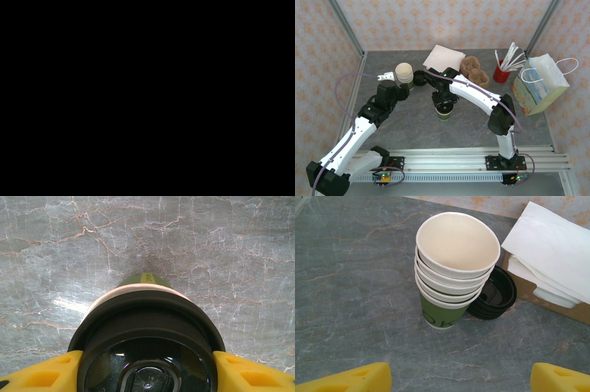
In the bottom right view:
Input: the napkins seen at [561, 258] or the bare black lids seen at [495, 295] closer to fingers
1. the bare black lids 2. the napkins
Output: 1
